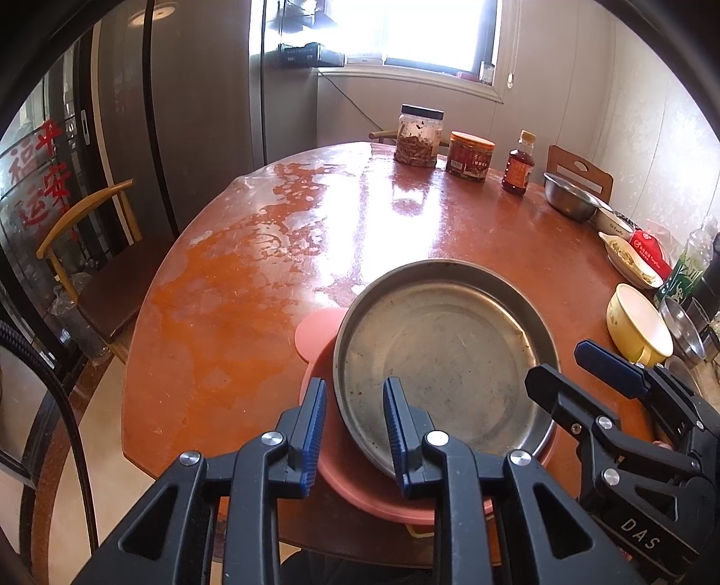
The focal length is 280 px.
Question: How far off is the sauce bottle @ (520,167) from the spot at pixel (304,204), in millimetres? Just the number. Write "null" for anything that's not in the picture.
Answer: 465

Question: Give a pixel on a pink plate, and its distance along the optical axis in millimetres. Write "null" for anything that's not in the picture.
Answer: (360,484), 105 mm

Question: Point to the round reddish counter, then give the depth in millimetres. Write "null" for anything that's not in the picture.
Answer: (252,288), 229 mm

